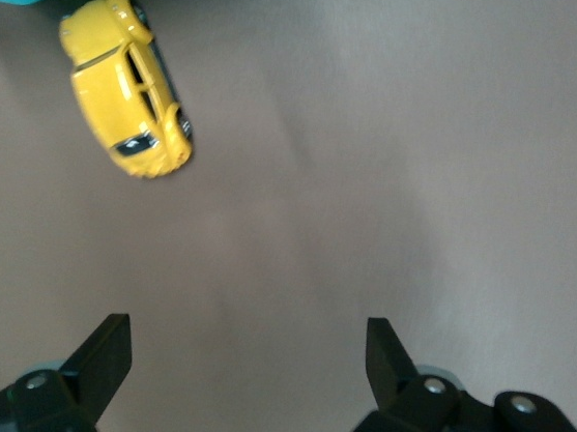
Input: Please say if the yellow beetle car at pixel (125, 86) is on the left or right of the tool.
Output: left
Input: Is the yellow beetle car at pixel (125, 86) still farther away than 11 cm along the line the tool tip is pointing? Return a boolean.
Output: false
